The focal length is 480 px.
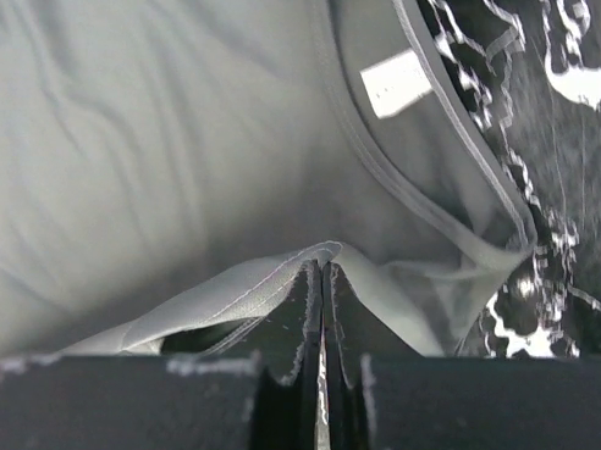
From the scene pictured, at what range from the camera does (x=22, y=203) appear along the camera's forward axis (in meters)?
0.344

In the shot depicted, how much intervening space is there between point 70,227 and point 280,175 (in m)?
0.162

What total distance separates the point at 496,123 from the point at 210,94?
15.8 centimetres

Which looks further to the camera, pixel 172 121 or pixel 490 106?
pixel 172 121

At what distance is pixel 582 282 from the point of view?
0.255m

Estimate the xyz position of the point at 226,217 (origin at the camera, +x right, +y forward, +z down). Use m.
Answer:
(-0.046, 0.303, -0.005)

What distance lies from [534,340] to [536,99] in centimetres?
14.1

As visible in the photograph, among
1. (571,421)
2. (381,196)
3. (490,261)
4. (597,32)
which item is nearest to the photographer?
(571,421)

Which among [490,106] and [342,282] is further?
[490,106]

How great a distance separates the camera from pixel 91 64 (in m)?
0.290

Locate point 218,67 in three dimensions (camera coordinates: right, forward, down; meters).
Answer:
(-0.046, 0.269, -0.089)

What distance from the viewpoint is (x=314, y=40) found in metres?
0.249

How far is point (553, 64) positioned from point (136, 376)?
245 mm

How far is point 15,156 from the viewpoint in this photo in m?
0.331

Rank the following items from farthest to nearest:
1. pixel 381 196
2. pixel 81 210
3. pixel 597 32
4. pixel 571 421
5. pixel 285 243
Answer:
pixel 81 210 > pixel 285 243 > pixel 381 196 > pixel 597 32 > pixel 571 421

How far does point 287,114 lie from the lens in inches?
10.52

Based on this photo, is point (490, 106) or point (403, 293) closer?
point (490, 106)

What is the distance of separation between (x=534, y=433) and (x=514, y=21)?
23.5 cm

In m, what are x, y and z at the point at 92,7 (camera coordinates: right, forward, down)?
(-0.120, 0.277, -0.125)

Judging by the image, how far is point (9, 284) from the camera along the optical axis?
0.379 metres

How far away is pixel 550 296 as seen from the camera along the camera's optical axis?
0.864ft

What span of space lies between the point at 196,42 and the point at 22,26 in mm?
115

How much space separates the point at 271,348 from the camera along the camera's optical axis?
0.274 ft
